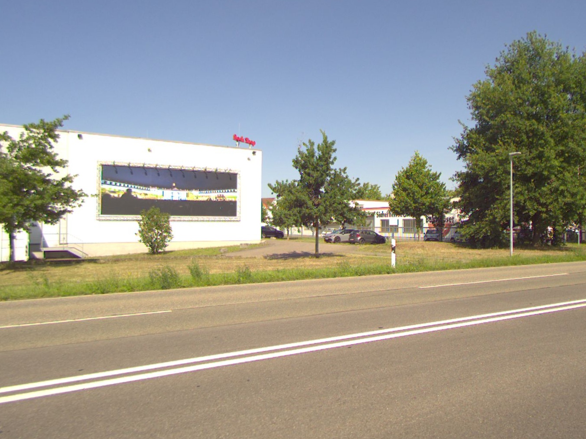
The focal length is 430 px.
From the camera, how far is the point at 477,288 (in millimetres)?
9231

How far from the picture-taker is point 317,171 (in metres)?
22.3

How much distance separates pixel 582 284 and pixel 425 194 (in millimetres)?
25097

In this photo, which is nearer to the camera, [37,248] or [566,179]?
[566,179]

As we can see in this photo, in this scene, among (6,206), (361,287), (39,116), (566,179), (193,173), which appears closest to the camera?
(361,287)

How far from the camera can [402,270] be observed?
13.6 m

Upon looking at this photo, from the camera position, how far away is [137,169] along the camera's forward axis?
35.4 metres

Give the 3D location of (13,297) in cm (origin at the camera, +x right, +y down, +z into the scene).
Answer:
(-580, 155, 909)

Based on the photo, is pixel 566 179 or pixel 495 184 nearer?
pixel 566 179

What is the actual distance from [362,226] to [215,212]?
67.2ft

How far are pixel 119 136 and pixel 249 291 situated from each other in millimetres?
29810

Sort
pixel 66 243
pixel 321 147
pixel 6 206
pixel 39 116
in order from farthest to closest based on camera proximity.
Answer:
pixel 66 243
pixel 321 147
pixel 39 116
pixel 6 206

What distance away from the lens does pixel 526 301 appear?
746 cm

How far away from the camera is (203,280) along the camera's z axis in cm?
1111

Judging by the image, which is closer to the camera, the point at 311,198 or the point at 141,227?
the point at 311,198

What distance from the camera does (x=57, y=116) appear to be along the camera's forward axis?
16.7m

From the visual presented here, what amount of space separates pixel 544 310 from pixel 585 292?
8.42 feet

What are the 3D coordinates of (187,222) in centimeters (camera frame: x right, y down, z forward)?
(-917, 28, 3737)

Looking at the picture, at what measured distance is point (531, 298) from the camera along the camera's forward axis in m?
7.75

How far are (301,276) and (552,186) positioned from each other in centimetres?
2432

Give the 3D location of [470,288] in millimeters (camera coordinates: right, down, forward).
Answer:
(3911, 1468, 9273)

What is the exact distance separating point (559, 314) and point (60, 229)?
113 ft

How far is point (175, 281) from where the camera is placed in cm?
1078
